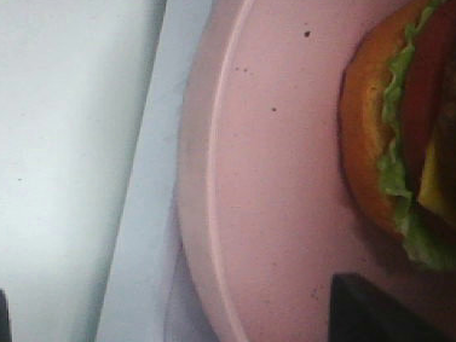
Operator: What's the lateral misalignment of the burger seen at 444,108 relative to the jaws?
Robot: 10.2 centimetres to the right
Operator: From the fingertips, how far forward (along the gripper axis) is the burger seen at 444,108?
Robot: 10.7 centimetres
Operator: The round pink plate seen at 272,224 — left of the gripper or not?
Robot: no
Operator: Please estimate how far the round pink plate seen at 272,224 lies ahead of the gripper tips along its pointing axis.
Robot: 11.1 centimetres
